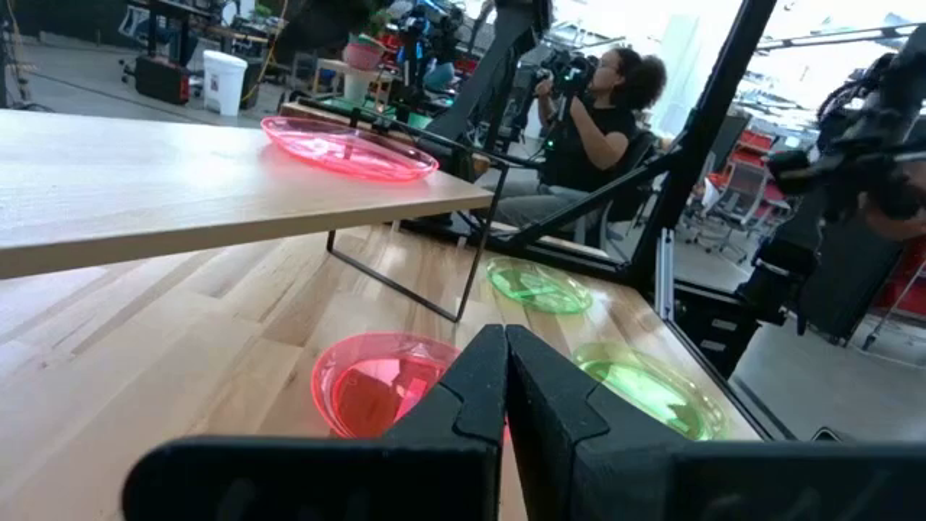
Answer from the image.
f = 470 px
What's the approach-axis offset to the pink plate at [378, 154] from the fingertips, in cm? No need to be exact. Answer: Along where the gripper points, the separation between its tips and the pink plate at [378, 154] is 37 cm.
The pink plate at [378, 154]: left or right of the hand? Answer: To center on the pink plate at [378, 154], the arm must translate left.
